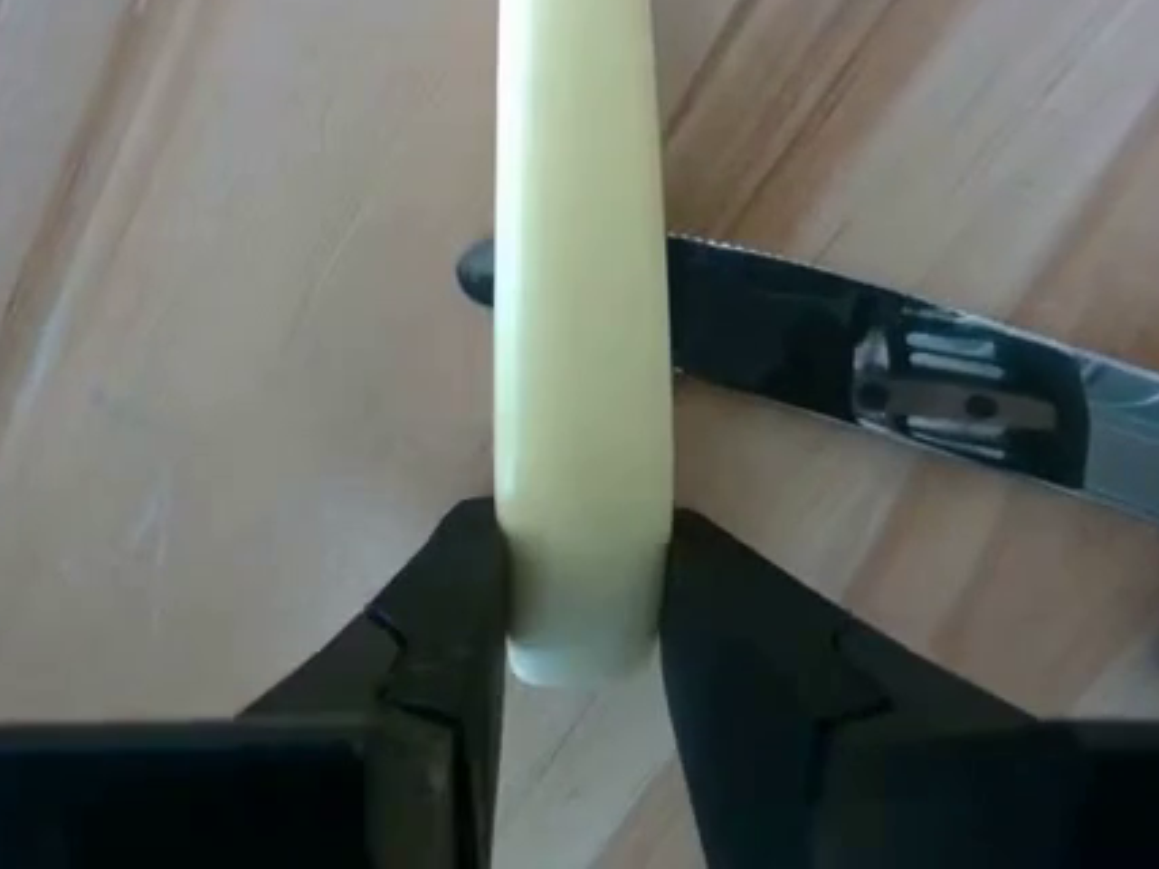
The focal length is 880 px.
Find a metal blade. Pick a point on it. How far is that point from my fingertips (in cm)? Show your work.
Where the fingertips would meet: pixel (582, 542), depth ≈ 11.0 cm
Metal blade: pixel (907, 367), depth ≈ 8.7 cm
Forward = object depth − fingertip depth = 8.7 − 11.0 = -2.3 cm
Right of the fingertips ≈ 3.0 cm
Down from the fingertips ≈ -2.1 cm
Straight-line distance = √(forward² + right² + down²) = √((-2.3)² + 3.0² + (-2.1)²) = 4.3 cm
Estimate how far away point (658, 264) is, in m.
0.085
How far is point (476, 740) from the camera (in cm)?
7.4
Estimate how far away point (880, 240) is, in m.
0.087
